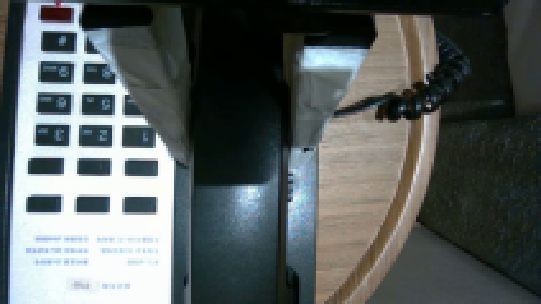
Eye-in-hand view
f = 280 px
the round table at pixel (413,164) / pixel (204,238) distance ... 15.1 cm
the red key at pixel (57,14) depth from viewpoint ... 14.7 cm
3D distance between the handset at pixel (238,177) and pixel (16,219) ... 13.8 cm
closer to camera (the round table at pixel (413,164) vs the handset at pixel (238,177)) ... the handset
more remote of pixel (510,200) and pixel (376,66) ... pixel (510,200)
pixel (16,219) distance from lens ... 14.5 cm
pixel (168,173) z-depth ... 15.3 cm
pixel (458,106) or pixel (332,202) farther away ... pixel (458,106)
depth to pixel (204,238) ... 9.1 cm
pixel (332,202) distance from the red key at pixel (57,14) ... 19.5 cm
